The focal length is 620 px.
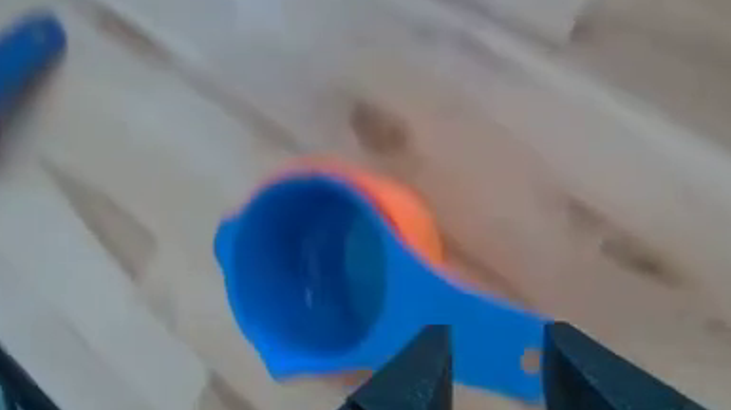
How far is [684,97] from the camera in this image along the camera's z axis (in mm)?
228

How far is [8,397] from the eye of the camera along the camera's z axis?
42.2 centimetres

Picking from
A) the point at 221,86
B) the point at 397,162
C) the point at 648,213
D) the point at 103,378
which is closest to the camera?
the point at 648,213

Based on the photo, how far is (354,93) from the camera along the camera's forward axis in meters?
0.302

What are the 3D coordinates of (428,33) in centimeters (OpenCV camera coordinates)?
(2.9, -7.8, 28.4)

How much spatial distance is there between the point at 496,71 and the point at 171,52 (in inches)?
7.49

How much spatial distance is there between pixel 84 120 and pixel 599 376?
38.1 cm

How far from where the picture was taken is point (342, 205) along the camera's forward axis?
0.262 meters

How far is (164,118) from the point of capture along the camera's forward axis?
0.363 m

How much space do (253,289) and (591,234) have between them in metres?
0.141

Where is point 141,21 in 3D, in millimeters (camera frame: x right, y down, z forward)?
(-125, -103, 375)

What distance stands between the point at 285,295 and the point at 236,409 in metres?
0.100

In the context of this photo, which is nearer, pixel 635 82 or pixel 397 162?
pixel 635 82

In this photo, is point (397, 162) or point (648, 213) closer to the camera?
point (648, 213)

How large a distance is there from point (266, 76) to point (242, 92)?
0.017 m

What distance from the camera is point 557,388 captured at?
89 mm

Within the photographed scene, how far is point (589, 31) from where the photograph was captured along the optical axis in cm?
24.8

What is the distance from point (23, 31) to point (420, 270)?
12.66 inches

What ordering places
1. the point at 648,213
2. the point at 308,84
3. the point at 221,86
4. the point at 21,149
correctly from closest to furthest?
the point at 648,213, the point at 308,84, the point at 221,86, the point at 21,149

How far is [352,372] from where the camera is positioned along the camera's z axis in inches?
11.65

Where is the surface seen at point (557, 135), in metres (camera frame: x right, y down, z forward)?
(0.081, -0.029, 0.253)

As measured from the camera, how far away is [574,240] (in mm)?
247

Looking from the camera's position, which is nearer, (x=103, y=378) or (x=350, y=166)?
(x=350, y=166)
